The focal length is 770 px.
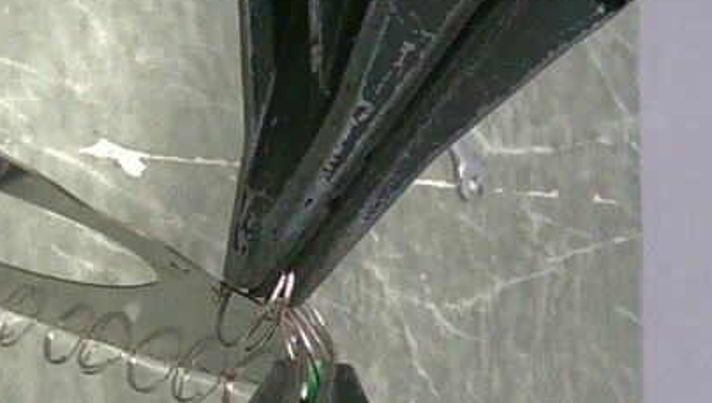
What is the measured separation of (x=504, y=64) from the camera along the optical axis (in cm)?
12.0

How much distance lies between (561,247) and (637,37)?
0.877ft

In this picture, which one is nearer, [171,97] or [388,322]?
[171,97]

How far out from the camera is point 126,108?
413mm

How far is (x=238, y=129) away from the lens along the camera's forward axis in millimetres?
462

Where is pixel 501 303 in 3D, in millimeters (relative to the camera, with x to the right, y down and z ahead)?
(120, 85, 629)

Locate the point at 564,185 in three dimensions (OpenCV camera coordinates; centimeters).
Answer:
(19.0, -1.3, 70.5)

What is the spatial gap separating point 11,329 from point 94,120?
0.376 ft

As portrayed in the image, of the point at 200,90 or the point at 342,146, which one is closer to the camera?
the point at 342,146

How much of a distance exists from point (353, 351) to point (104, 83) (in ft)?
0.765

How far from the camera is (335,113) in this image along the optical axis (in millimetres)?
121

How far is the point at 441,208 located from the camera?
585 mm

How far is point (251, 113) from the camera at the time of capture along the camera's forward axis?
14.8 centimetres

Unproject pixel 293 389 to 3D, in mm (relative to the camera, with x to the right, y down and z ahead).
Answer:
(-10, 30, 120)

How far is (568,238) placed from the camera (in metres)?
0.704

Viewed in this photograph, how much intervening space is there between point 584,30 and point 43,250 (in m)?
0.323

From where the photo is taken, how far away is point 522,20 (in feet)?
0.379

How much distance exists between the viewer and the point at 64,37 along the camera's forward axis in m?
0.393

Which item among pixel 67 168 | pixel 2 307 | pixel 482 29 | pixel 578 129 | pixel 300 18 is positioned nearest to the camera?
pixel 482 29

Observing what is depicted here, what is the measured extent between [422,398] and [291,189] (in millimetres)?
455

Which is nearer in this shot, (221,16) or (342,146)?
(342,146)

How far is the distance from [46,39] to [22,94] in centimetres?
3.2

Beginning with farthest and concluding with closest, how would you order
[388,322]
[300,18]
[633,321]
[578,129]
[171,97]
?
[633,321] → [578,129] → [388,322] → [171,97] → [300,18]
